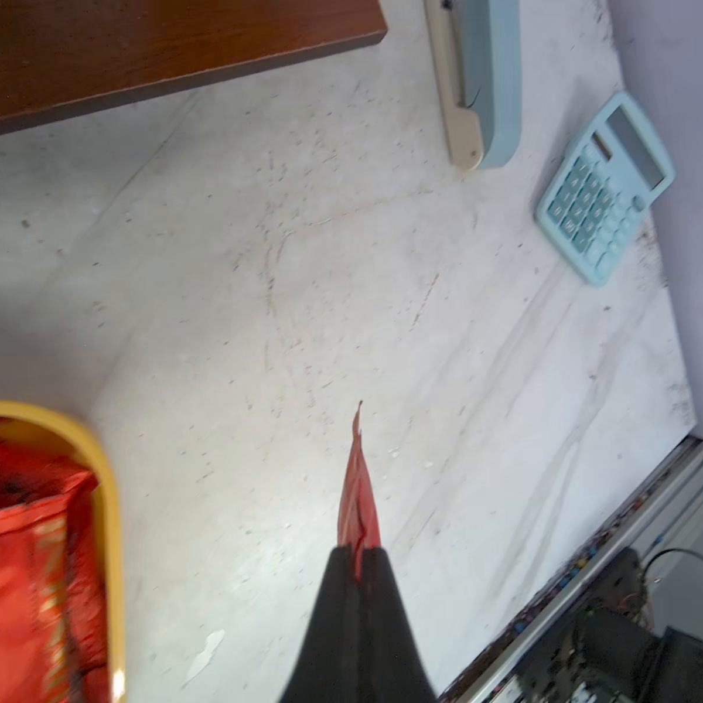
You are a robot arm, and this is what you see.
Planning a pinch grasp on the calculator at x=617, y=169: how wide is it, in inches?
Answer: ~6.1 inches.
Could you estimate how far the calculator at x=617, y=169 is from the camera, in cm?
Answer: ~40.9 centimeters.
